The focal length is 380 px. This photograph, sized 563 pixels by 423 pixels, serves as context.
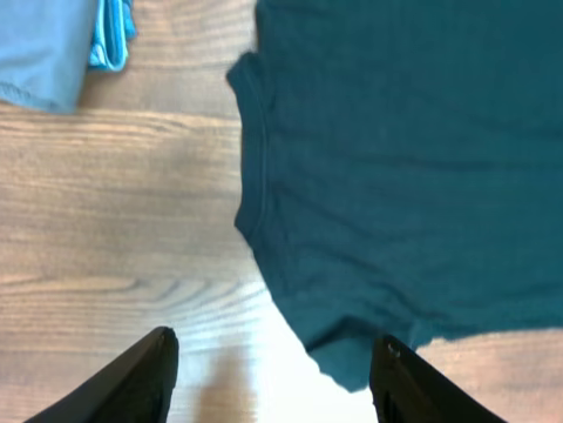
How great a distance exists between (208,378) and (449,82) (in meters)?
0.383

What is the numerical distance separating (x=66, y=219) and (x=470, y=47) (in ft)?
1.364

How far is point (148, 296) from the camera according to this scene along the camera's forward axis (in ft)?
1.247

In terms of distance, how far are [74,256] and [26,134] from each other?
0.399 feet

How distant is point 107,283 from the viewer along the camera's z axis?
375mm

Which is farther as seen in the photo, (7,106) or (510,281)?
(510,281)

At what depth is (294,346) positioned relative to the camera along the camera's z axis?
400mm

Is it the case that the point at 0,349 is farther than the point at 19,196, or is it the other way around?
the point at 0,349

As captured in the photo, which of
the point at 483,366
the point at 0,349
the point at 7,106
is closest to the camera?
the point at 7,106

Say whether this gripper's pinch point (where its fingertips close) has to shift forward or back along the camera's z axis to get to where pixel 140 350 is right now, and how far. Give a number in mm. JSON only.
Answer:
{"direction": "back", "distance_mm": 17}

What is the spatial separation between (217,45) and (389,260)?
26.4 cm

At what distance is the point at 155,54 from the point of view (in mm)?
340

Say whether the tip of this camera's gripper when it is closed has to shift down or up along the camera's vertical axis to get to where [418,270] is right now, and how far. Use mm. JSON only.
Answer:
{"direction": "down", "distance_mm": 27}

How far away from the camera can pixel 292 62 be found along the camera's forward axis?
0.348 meters

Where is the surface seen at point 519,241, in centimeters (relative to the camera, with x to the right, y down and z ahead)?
(24.5, 3.1, 39.2)

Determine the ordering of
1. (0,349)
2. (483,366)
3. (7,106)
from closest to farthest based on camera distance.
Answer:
(7,106) → (0,349) → (483,366)

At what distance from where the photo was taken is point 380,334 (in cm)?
40.1

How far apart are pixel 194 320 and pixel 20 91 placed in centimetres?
25.0

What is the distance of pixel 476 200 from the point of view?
0.382 metres

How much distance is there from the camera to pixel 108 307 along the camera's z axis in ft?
1.245

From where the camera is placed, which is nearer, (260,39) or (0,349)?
(260,39)

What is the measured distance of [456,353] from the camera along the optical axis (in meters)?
0.414

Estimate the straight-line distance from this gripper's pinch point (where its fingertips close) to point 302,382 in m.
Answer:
0.348

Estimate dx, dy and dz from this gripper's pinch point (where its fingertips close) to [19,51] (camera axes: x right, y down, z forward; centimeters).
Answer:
(-16.9, -13.9, 15.0)

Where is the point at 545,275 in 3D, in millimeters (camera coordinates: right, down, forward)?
(279, 68, 402)

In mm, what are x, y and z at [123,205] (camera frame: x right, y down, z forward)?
(-151, -6, 362)

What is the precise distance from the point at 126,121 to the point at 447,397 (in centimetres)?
35.2
